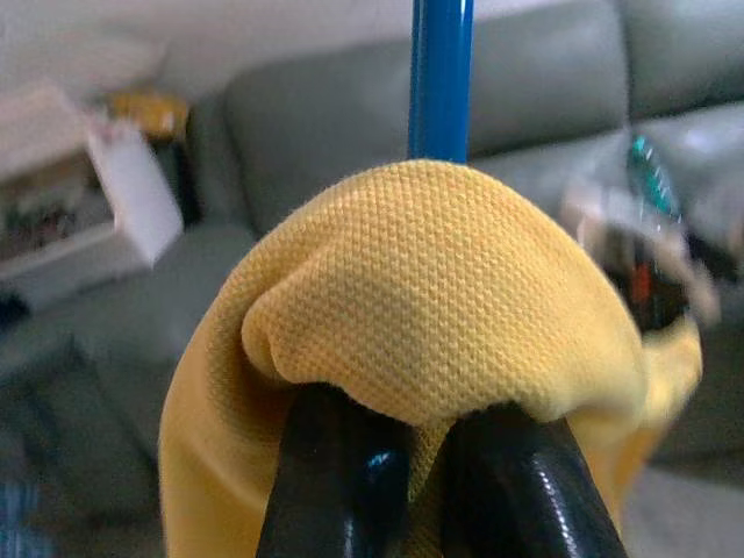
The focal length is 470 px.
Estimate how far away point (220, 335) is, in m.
0.070
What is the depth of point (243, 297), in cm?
7.0
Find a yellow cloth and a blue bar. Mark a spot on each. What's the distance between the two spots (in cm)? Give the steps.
Yellow cloth: pixel (420, 290), depth ≈ 5.9 cm
Blue bar: pixel (443, 22), depth ≈ 9.4 cm
Difference across the image ≈ 5.3 cm
Depth difference = 9.4 - 5.9 = 3.5 cm
Straight-line distance = √(difference across the image² + depth difference²) = √(5.3² + 3.5²) = 6.4 cm
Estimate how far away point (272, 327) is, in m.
0.061
